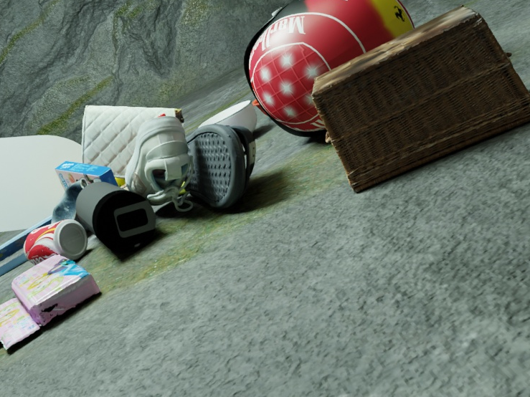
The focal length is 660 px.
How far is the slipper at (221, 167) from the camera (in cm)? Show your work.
Opposite edges: (221, 124), (221, 210)
True span across the view ~ 11.8 cm
Span in the image = 210 - 124 = 86 px
Distance = focal length * true span / span in the image = 660 * 11.8 / 86 = 90.6 cm
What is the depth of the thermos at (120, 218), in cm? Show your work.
Opposite edges: (86, 186), (148, 241)
True span across the view ~ 12.5 cm
Span in the image = sqrt((148 - 86)**2 + (241 - 186)**2) = 83 px
Distance = focal length * true span / span in the image = 660 * 12.5 / 83 = 99.4 cm
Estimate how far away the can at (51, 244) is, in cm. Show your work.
Opposite edges: (23, 244), (87, 238)
True span across the view ~ 10.2 cm
Span in the image = sqrt((87 - 23)**2 + (244 - 238)**2) = 64 px
Distance = focal length * true span / span in the image = 660 * 10.2 / 64 = 105.2 cm
